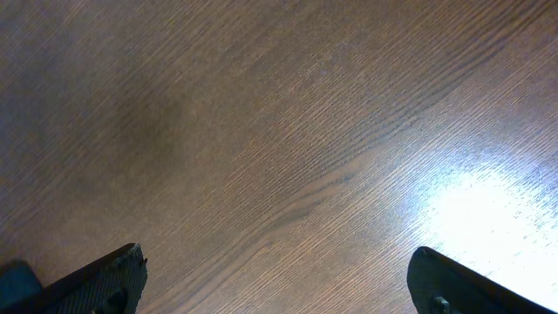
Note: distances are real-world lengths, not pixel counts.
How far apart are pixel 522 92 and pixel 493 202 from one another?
10.0cm

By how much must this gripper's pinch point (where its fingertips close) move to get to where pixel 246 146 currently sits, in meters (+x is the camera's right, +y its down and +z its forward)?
(-0.027, -0.043, 0.164)

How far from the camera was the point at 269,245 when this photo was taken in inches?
10.41

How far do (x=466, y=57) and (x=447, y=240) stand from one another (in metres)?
0.16

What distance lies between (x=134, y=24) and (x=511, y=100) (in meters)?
0.34

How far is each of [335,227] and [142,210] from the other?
182mm

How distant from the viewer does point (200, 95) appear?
0.26 m

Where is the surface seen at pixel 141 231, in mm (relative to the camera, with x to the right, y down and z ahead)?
(-129, 72, 269)

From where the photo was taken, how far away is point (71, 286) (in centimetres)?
6.3

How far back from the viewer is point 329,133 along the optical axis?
255mm

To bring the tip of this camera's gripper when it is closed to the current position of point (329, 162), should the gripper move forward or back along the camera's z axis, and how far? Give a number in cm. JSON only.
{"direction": "forward", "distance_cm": 16.2}

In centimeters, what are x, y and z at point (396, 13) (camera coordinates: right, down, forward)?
(10.4, -12.4, 24.5)

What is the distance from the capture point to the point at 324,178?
258mm

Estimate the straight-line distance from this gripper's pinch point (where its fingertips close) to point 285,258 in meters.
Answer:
0.18

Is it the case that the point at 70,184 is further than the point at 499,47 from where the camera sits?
Yes

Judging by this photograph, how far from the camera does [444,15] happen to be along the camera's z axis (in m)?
0.24

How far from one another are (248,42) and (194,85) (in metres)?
0.06

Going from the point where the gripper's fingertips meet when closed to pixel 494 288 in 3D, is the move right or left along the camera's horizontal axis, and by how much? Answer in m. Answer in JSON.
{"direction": "right", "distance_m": 0.050}

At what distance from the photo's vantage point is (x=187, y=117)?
0.851 feet

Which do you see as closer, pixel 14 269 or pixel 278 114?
pixel 278 114

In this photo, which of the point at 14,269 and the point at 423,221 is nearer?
the point at 423,221

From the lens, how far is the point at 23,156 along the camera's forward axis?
0.883 feet

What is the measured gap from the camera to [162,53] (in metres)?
0.26

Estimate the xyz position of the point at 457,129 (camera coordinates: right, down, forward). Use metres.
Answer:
(0.161, -0.023, 0.250)
